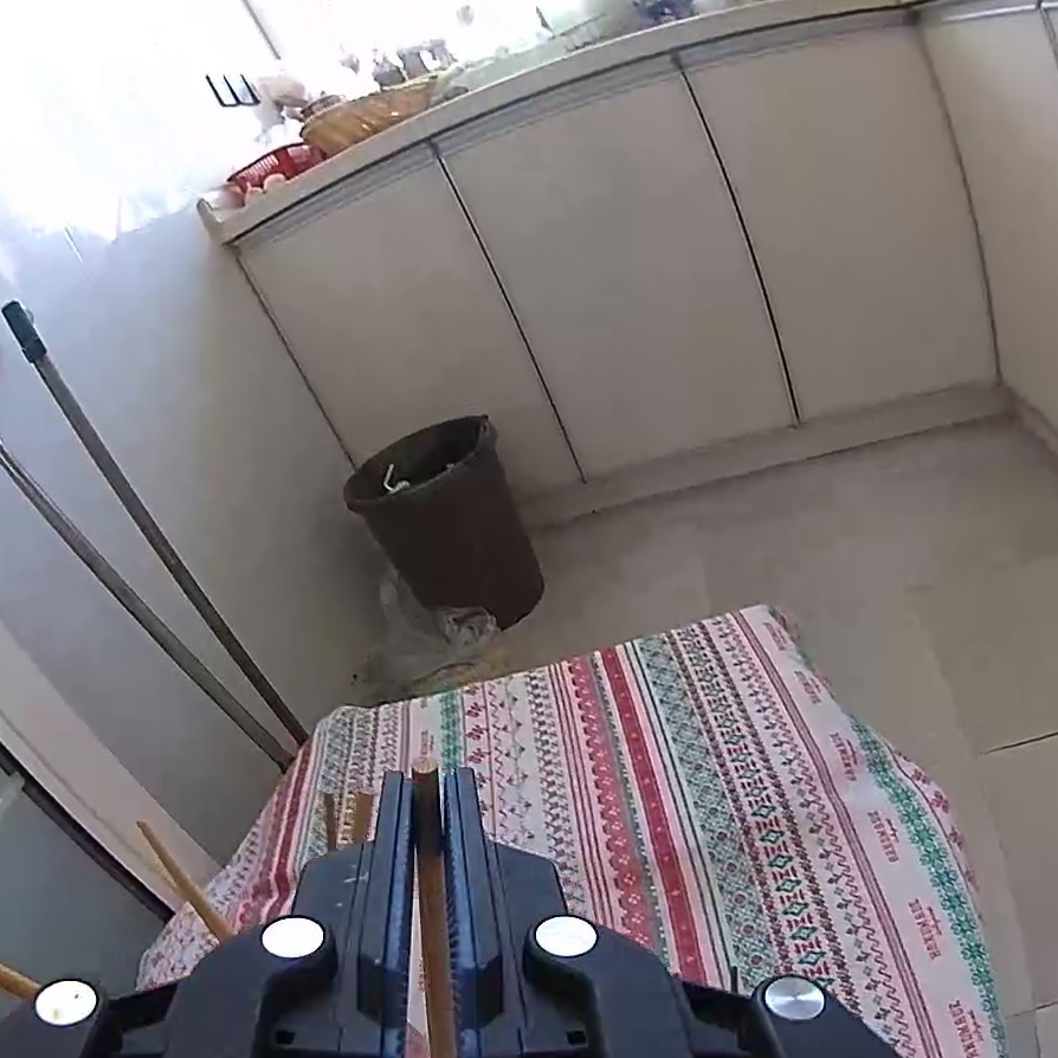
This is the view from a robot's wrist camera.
Moving the basket at (353, 121) away from the photo's centre by pushing: which side is the pusher on, right or left?

right

Suppose a robot must pull the basket at (353, 121), not push it, so it lines up with the image centre. Which side of the basket at (353, 121) should the gripper hold, right or left?

right

